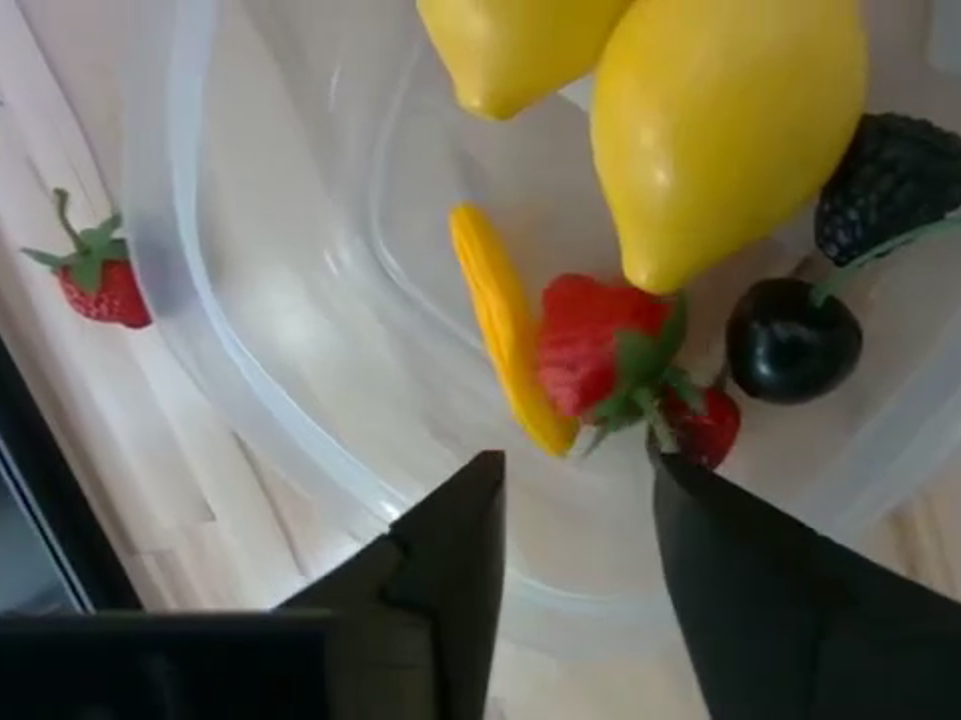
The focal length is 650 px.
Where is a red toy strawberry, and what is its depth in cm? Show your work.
Position in the image: (91, 271)
Edges: (75, 309), (121, 222)
Apparent span = sqrt((121 - 75)**2 + (309 - 222)**2) = 98 px
Real span ~ 3.5 cm
Depth = focal length * real span / apparent span = 650 * 3.5 / 98 = 23.2 cm
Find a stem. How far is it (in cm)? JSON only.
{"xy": [891, 243], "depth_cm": 11.0}
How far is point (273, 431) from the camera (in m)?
0.239
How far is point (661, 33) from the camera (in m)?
0.099
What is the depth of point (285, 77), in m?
0.187
